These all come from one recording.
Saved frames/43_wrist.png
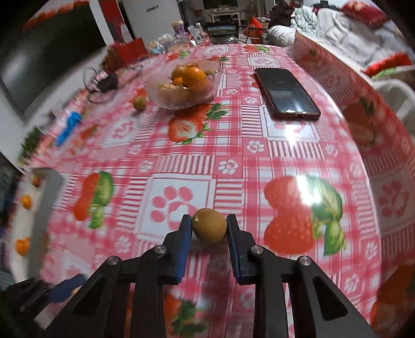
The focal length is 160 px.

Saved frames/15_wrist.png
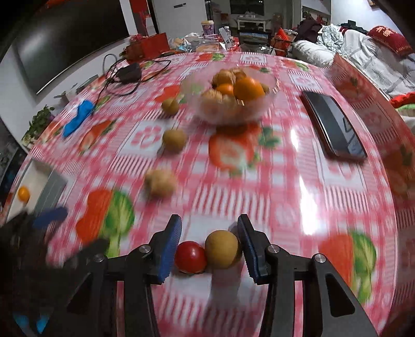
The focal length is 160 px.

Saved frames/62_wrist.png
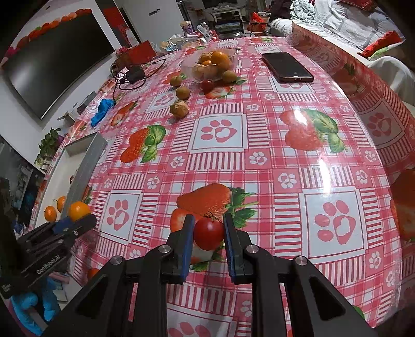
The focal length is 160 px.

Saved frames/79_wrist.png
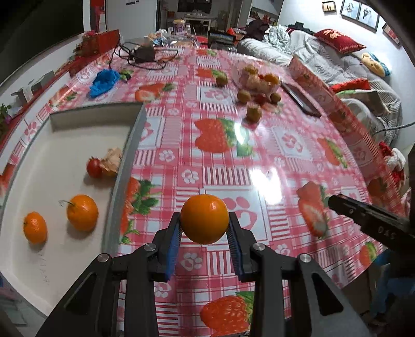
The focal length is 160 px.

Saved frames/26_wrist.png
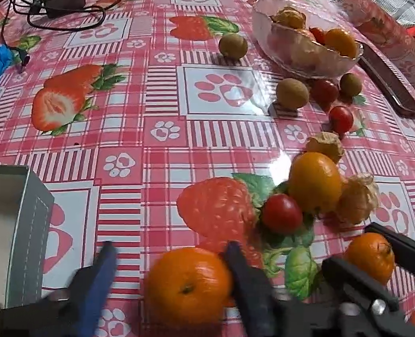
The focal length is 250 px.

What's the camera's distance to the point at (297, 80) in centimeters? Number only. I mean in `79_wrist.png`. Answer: 46.5
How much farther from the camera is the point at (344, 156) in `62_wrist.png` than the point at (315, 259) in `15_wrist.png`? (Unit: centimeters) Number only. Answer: 7.6
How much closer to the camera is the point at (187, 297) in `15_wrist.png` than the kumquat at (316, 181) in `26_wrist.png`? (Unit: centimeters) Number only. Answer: 2.8
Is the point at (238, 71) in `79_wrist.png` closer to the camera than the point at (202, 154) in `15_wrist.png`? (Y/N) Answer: N
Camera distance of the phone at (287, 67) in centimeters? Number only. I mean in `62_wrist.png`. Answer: 24.1
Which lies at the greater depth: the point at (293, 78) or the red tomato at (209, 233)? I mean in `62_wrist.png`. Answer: point at (293, 78)
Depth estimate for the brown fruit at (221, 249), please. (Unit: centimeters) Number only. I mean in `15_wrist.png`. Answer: 9.4
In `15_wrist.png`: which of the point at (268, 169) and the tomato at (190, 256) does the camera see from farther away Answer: point at (268, 169)
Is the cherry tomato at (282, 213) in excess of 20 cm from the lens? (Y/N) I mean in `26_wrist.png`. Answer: N
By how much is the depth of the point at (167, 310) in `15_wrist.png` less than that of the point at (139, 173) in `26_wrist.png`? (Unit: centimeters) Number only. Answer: 5.3
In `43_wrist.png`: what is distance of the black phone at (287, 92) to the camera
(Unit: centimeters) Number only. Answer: 20.0
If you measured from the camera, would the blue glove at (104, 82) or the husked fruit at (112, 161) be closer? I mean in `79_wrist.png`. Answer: husked fruit
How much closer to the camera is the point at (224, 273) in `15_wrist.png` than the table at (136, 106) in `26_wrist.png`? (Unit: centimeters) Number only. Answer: 6.8
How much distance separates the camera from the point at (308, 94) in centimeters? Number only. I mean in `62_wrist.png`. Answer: 19.9
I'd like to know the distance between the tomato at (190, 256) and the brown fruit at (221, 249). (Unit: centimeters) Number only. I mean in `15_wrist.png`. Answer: 2.1
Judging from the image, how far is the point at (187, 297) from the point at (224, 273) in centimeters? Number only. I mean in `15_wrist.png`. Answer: 3.5
